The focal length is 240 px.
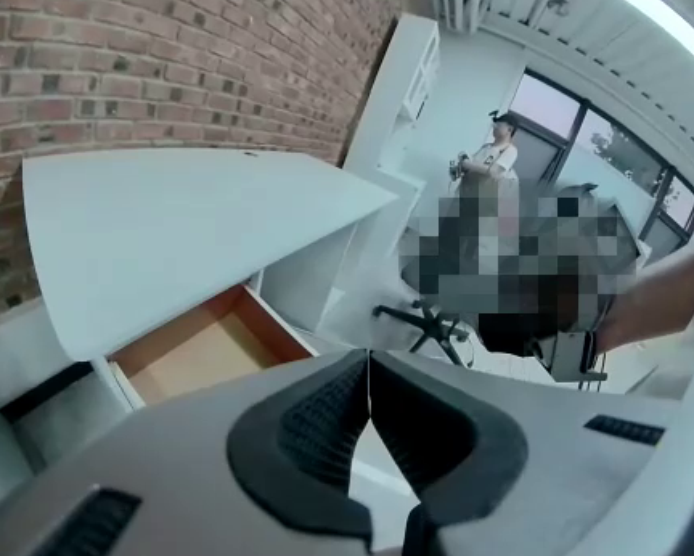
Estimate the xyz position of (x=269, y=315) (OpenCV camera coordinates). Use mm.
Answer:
(-163, 81, 509)

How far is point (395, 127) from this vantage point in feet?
6.030

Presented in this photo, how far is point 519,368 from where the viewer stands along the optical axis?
1478mm

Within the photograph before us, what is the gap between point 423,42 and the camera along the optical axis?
3.809 ft

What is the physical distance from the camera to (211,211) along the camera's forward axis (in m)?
0.435

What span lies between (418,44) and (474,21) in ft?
4.665

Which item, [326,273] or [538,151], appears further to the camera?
[538,151]

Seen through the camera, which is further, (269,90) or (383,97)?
(383,97)

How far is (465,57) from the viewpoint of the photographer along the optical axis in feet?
6.397

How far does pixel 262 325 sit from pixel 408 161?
112.57 inches

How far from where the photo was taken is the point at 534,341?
0.194 metres

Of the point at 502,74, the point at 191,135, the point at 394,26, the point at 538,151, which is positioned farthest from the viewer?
the point at 538,151

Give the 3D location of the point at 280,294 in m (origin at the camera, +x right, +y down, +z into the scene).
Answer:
(-0.344, 0.091, 1.257)

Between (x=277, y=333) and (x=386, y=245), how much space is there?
60.55 inches

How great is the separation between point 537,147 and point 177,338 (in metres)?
3.858

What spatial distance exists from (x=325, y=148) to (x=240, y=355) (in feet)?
4.746

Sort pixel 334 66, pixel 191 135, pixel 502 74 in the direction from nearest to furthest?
1. pixel 191 135
2. pixel 334 66
3. pixel 502 74

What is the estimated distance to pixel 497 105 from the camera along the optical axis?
6.835ft

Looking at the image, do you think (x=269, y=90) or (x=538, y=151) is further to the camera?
(x=538, y=151)

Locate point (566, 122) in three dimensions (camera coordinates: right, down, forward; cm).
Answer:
(288.8, -192.4, 203.6)

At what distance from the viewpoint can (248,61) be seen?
2.119 feet

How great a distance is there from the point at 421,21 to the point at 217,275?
2.071 m

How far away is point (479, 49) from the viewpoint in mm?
1843
